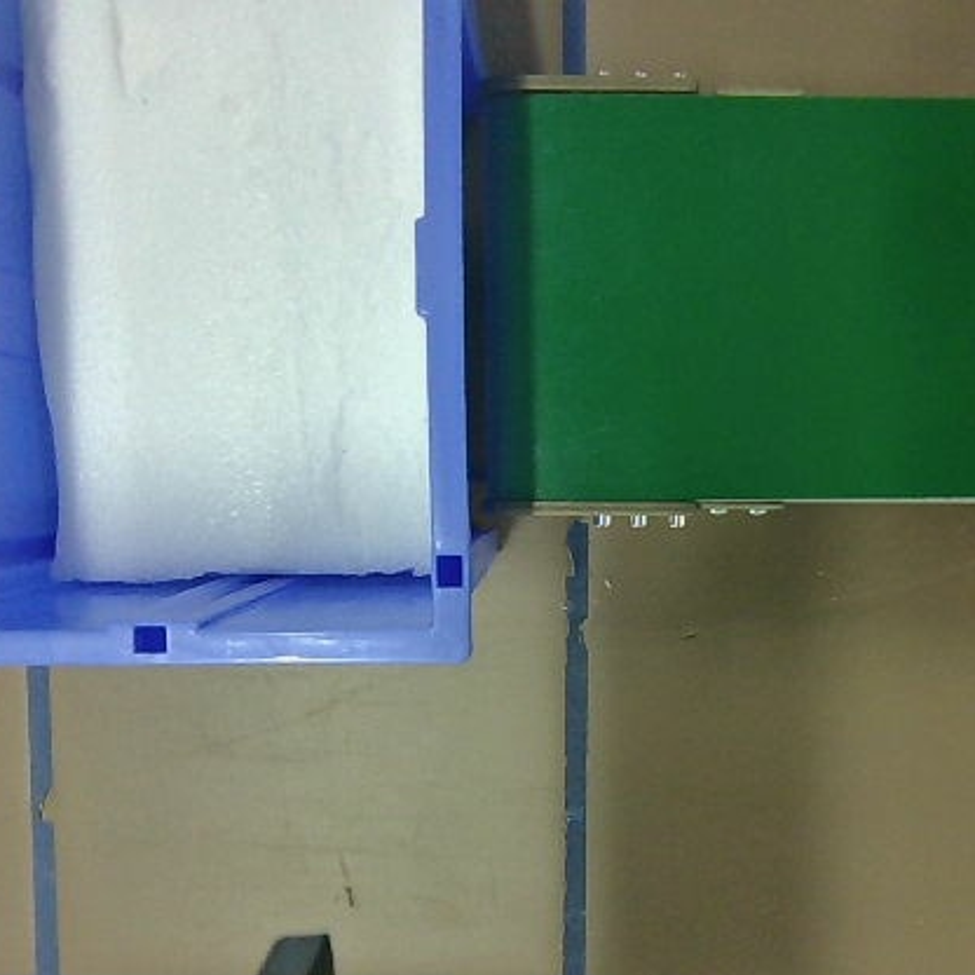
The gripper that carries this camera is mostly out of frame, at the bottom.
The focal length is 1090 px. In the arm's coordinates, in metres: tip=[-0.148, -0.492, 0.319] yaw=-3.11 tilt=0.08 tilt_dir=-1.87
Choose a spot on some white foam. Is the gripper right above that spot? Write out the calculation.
White foam: pixel (226, 146)
Where the gripper would land: (590, 665)
Gap right in the picture: about -0.142 m
Gap up in the picture: about 0.216 m
Picture right, in the arm's axes = (cos(yaw), sin(yaw)) = (cos(-3.11), sin(-3.11)) = (-1.000, -0.032)
Picture up, in the arm's axes = (-sin(yaw), cos(yaw)) = (0.032, -1.000)
Move = gap right * picture right + gap up * picture up = -0.142 * (-1.000, -0.032) + 0.216 * (0.032, -1.000) = (0.149, -0.211) m
Target = tip + move = (-0.148, -0.492) + (0.149, -0.211) = (0.001, -0.703) m
Length of the move = sqrt(0.149^2 + (-0.211)^2) = 0.258 m
Lined up (within 0.02 m)? 0.258 >= 0.02, so no
